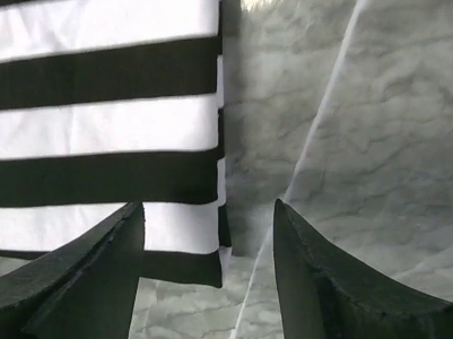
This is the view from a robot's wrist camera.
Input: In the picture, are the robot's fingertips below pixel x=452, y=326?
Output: nope
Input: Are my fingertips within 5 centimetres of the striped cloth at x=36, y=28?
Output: nope
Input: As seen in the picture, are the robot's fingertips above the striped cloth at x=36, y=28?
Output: nope
